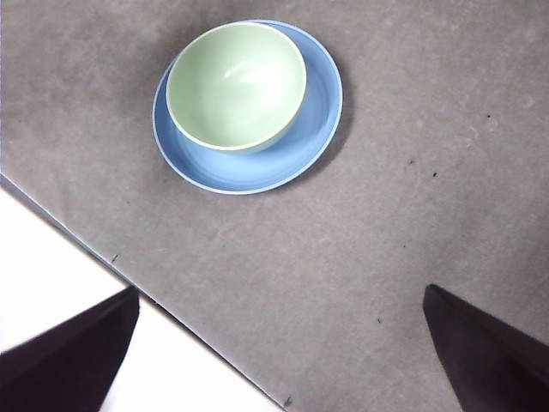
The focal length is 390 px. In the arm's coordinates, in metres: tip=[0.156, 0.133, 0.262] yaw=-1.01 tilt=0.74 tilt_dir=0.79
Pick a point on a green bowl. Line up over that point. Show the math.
Green bowl: at (235, 92)
Spot straight below the gripper: (334, 328)
Gap right in the picture: about -0.102 m
Gap up in the picture: about 0.254 m
Picture right, in the arm's axes = (cos(yaw), sin(yaw)) = (cos(-1.01), sin(-1.01)) = (0.532, -0.847)
Picture up, in the arm's axes = (-sin(yaw), cos(yaw)) = (0.847, 0.532)
Move = gap right * picture right + gap up * picture up = -0.102 * (0.532, -0.847) + 0.254 * (0.847, 0.532) = (0.161, 0.222) m
Goal = tip + move = (0.156, 0.133) + (0.161, 0.222) = (0.317, 0.355) m
Distance to move = sqrt(0.161^2 + 0.222^2) = 0.274 m
Lined up already (within 0.02 m)? 0.274 >= 0.02, so no
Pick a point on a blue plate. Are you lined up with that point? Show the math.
Blue plate: at (232, 173)
Spot straight below the gripper: (334, 328)
Gap right in the picture: about -0.104 m
Gap up in the picture: about 0.159 m
Picture right, in the arm's axes = (cos(yaw), sin(yaw)) = (cos(-1.01), sin(-1.01)) = (0.532, -0.847)
Picture up, in the arm's axes = (-sin(yaw), cos(yaw)) = (0.847, 0.532)
Move = gap right * picture right + gap up * picture up = -0.104 * (0.532, -0.847) + 0.159 * (0.847, 0.532) = (0.079, 0.173) m
Goal = tip + move = (0.156, 0.133) + (0.079, 0.173) = (0.235, 0.306) m
Distance to move = sqrt(0.079^2 + 0.173^2) = 0.190 m
Lined up (within 0.02 m)? 0.190 >= 0.02, so no
